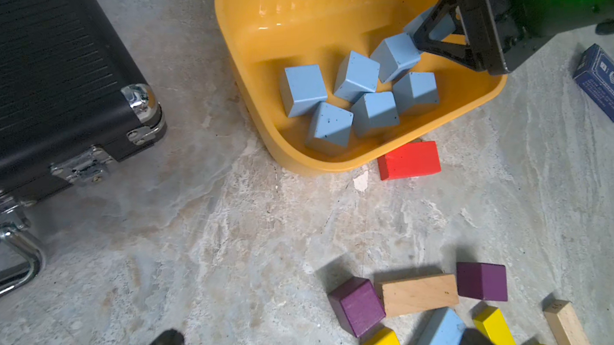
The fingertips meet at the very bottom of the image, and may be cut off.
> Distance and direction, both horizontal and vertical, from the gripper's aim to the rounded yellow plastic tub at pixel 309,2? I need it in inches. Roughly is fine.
To point right at the rounded yellow plastic tub, I need to shift 0 inches left and 4 inches up.
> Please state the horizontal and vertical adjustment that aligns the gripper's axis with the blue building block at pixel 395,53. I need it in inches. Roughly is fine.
For the TCP to aim directly at the blue building block at pixel 395,53, the required in-plane correction is 3 inches right and 2 inches up.
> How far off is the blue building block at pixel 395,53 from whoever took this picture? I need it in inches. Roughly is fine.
From where the picture was taken, the blue building block at pixel 395,53 is about 11 inches away.
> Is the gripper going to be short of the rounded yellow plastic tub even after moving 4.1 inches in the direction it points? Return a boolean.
true
